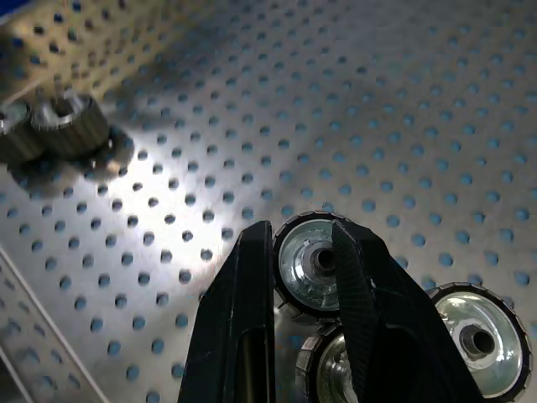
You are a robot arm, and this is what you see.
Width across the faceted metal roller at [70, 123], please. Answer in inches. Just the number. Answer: 1.4
